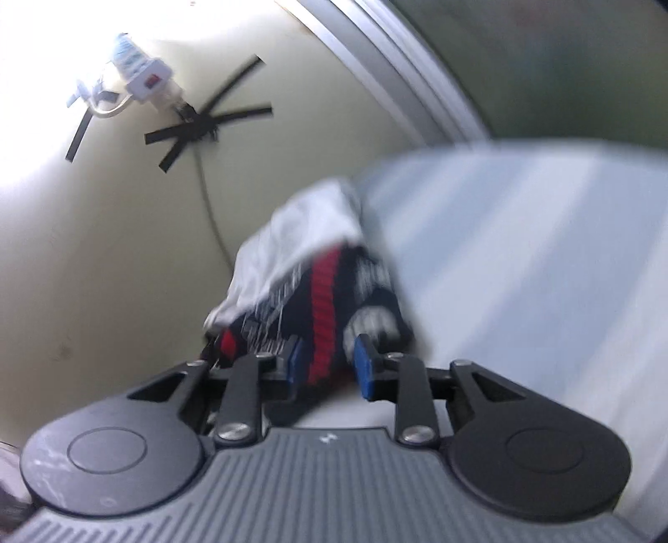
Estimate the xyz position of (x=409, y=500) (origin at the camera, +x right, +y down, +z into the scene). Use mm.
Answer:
(12, 36, 40)

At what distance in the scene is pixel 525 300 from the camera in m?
0.181

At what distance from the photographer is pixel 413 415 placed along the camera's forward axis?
6.5 cm

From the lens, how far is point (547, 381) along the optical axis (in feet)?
0.448

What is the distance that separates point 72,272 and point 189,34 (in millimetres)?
433

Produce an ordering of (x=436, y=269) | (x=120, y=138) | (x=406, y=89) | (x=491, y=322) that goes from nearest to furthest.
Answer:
(x=491, y=322)
(x=436, y=269)
(x=120, y=138)
(x=406, y=89)

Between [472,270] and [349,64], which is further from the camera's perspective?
[349,64]

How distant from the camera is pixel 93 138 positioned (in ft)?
1.106

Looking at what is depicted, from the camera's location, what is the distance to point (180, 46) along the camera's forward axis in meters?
0.340

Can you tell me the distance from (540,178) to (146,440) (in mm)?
327

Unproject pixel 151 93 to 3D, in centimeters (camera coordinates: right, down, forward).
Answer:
(-26.9, -27.0, 32.7)

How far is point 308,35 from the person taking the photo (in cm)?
40.9

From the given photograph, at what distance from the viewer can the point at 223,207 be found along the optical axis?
443 millimetres

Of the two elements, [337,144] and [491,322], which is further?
[337,144]

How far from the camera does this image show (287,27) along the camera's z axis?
392mm

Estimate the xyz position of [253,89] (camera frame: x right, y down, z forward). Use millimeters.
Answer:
(-133, -301, 410)

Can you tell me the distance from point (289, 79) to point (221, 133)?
142mm

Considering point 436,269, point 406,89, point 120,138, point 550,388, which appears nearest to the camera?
point 550,388

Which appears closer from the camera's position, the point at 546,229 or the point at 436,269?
the point at 546,229

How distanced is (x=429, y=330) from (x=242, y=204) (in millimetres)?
347

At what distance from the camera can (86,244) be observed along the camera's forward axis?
37.4 centimetres

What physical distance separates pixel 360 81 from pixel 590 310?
0.503 metres

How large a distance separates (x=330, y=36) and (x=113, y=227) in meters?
0.479
